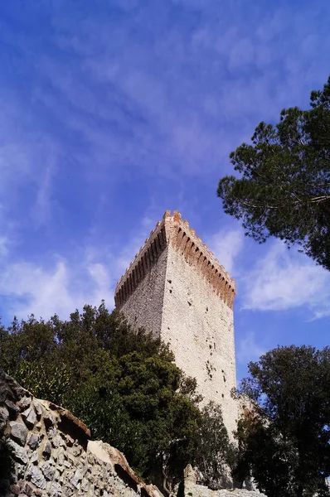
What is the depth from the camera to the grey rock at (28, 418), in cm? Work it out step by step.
Edges: (25, 410), (33, 427)
Real span across the view ≈ 22.9 cm
Span in pixels = √((33 − 25)² + (427 − 410)²) = 19 px
Focal length ≈ 420 px
Depth = focal length × real span ÷ span in pixels = 420 × 22.9 ÷ 19 = 506.2 cm
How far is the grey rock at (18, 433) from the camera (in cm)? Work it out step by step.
Edges: (19, 421), (19, 444)
Real span across the view ≈ 27.5 cm
Span in pixels = 444 − 421 = 23 px
Depth = focal length × real span ÷ span in pixels = 420 × 27.5 ÷ 23 = 502.2 cm
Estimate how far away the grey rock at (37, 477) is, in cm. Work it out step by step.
Edges: (27, 468), (45, 485)
Real span across the view ≈ 30.4 cm
Span in pixels = √((45 − 27)² + (485 − 468)²) = 25 px
Depth = focal length × real span ÷ span in pixels = 420 × 30.4 ÷ 25 = 510.7 cm
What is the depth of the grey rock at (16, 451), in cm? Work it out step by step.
Edges: (9, 438), (26, 463)
Real span across the view ≈ 34.8 cm
Span in pixels = √((26 − 9)² + (463 − 438)²) = 30 px
Depth = focal length × real span ÷ span in pixels = 420 × 34.8 ÷ 30 = 487.2 cm
